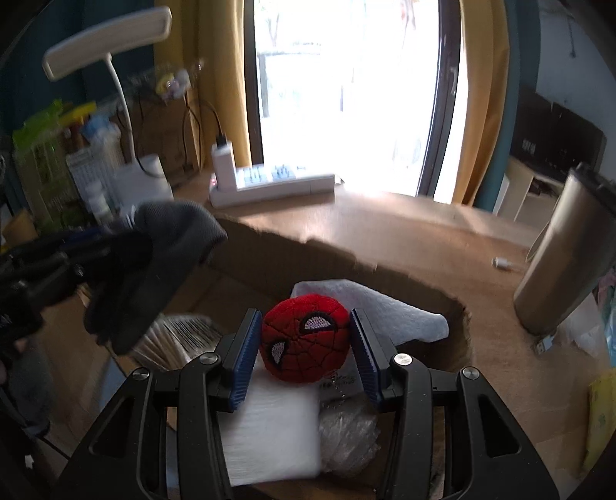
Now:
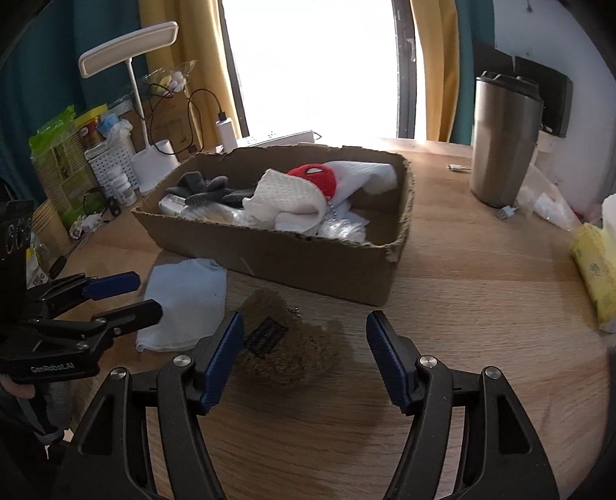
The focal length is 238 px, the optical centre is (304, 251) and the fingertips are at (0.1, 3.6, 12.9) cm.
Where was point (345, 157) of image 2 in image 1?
[379, 285]
